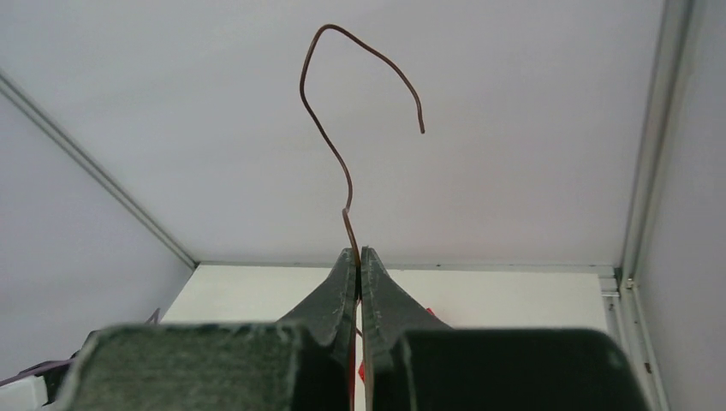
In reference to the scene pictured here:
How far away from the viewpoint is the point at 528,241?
2.426 ft

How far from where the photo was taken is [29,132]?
0.859 metres

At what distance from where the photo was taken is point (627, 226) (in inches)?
25.16

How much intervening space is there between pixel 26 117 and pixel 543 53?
1092 millimetres

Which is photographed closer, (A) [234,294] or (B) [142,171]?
(B) [142,171]

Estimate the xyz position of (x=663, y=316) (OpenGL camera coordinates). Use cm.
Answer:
(46.7, -16.7, -56.9)

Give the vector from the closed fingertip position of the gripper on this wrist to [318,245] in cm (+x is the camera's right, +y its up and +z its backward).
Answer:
(-11.6, -7.6, -80.3)

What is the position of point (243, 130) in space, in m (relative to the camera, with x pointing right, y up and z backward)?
(-0.240, 0.156, -0.736)

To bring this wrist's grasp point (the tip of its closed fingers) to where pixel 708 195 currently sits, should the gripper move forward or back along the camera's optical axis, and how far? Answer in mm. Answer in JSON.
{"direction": "forward", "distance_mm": 260}

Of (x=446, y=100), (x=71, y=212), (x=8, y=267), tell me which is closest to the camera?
(x=446, y=100)

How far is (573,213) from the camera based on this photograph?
661 mm

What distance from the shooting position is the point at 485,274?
0.800m

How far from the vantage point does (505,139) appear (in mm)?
594

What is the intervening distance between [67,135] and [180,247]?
1.421 ft

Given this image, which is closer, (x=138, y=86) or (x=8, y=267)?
(x=138, y=86)

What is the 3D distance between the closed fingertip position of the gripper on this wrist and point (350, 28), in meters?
0.473

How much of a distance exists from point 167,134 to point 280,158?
26.8 cm

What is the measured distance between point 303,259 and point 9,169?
2.296 feet

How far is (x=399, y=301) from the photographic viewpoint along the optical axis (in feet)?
0.291

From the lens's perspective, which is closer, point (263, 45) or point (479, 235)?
point (263, 45)

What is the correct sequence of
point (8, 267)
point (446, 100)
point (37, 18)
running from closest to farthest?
point (446, 100) < point (37, 18) < point (8, 267)

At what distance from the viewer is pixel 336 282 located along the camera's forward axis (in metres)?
0.104

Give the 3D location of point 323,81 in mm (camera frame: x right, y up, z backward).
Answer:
(-66, 209, -606)

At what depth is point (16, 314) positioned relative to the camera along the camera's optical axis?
0.832 metres

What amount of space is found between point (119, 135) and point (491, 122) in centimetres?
81.8

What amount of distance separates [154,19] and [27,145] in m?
0.532

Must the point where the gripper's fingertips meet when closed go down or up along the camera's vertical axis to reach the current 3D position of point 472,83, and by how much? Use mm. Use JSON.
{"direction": "up", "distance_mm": 202}
